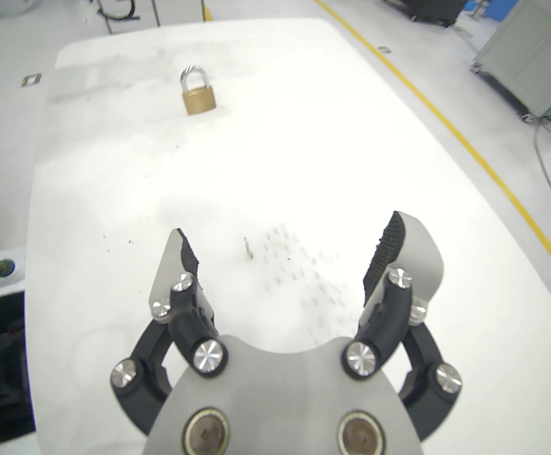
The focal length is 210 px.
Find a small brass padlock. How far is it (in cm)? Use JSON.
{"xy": [199, 100], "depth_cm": 29.3}
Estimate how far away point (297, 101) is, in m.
0.342
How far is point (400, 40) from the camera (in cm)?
213.7
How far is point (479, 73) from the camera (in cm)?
208.5
